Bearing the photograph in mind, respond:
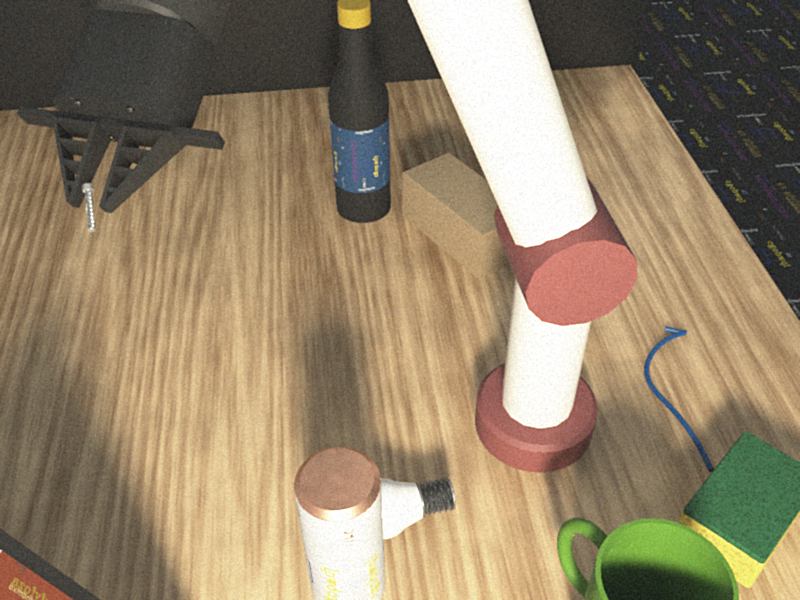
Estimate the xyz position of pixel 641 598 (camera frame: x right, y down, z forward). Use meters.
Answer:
(0.166, 0.206, 0.577)

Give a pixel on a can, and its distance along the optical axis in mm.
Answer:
[342, 524], 495 mm

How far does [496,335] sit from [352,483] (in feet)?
1.006

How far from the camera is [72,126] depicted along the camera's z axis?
1.621ft

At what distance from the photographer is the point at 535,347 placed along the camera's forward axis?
1.960ft

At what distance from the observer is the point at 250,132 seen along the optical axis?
1029 mm

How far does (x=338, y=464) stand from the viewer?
1.692 ft

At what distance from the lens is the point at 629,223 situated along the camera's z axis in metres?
0.894

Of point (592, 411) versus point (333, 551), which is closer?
point (333, 551)

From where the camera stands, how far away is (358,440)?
693 mm

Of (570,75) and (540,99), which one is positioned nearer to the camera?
(540,99)

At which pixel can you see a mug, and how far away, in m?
(648, 562), 0.545 m

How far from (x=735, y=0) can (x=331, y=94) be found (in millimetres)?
2721

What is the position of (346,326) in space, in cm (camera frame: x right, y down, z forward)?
(-5.0, 2.5, 78.8)

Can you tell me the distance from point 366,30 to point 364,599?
0.493 metres

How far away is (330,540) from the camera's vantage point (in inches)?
20.00

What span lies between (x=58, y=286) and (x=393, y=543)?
0.439m

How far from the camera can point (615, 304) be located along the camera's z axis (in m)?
0.554

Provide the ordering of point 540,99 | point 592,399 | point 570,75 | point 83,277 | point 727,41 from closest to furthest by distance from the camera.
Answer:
point 540,99 → point 592,399 → point 83,277 → point 570,75 → point 727,41
